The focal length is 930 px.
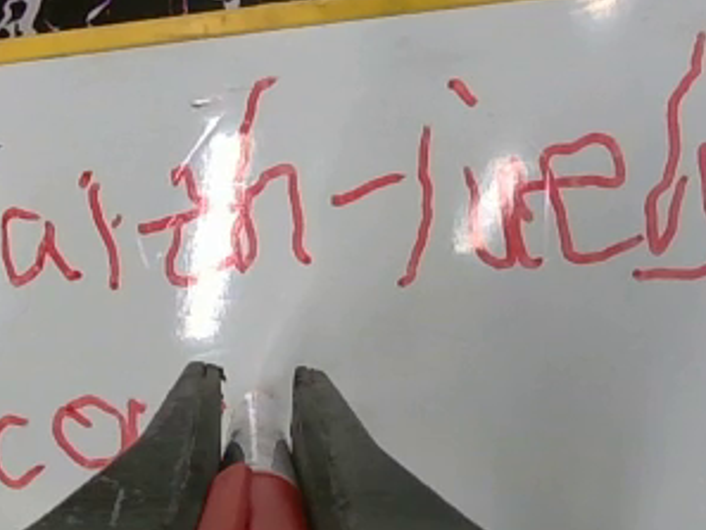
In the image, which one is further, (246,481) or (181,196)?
(181,196)

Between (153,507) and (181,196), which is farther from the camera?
(181,196)

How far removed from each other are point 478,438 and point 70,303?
0.11 meters

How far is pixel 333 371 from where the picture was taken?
23.3 cm

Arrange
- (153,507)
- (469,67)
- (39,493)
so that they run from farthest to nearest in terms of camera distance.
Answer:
(39,493), (469,67), (153,507)

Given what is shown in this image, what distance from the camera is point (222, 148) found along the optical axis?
0.22m

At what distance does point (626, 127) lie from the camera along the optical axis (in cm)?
21.7

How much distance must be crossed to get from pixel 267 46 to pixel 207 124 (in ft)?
0.07

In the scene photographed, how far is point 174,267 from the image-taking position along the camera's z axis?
0.745ft

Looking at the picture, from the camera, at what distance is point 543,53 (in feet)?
0.70

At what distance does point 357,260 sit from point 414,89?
0.140 feet

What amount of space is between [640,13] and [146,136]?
0.380 ft

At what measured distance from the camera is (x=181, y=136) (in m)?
0.22

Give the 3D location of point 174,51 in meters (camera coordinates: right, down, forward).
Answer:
(-0.042, -0.050, 0.215)

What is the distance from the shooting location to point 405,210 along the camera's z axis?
223mm

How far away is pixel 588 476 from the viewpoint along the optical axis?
0.23 meters

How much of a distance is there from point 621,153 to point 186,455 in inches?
5.81

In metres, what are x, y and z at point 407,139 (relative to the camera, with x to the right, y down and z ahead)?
(0.012, -0.029, 0.219)

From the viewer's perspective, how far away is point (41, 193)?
22.3cm

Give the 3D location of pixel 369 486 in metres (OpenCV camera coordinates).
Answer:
(0.002, 0.023, 0.096)

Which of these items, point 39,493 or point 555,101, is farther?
point 39,493

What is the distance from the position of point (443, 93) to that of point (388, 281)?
4.6 centimetres

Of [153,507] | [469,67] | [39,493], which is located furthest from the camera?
[39,493]
